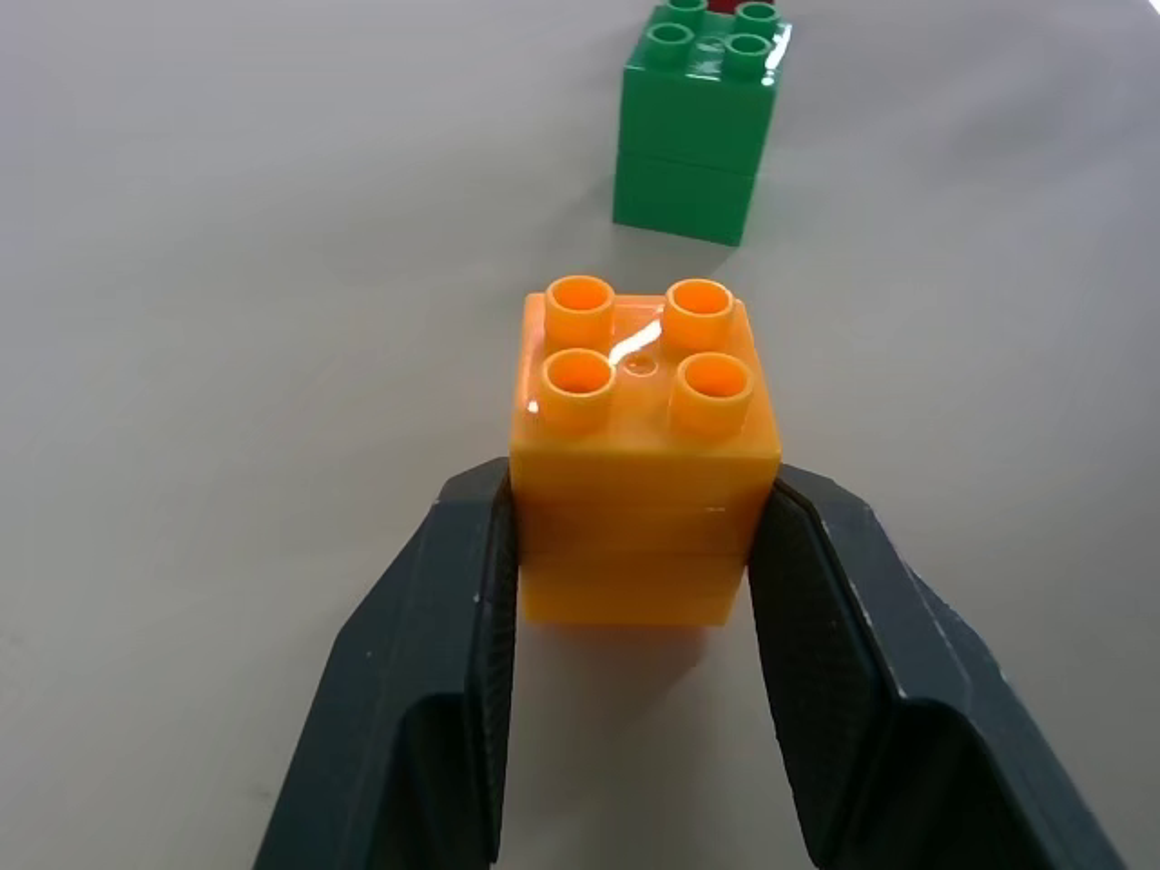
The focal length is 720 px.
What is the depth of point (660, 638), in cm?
10.6
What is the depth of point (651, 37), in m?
0.158
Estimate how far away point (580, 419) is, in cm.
8.4
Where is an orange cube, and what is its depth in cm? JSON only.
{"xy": [642, 446], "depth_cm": 8.5}
